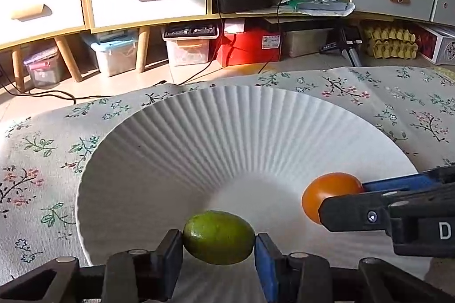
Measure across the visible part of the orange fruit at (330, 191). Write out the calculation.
Physical size ≈ 3.3 cm
Endpoints: (304, 211), (352, 175)
Apparent size = sqrt((352 - 304)^2 + (211 - 175)^2) = 60 px
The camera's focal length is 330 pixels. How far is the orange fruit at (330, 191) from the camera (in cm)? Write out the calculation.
Depth = focal length * physical size / apparent size = 330 * 3.3 / 60 = 18.1 cm
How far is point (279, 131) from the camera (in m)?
0.24
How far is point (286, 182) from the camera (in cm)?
22.6
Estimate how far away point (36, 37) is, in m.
0.87
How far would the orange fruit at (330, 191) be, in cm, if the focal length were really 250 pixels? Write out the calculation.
Depth = focal length * physical size / apparent size = 250 * 3.3 / 60 = 13.8 cm
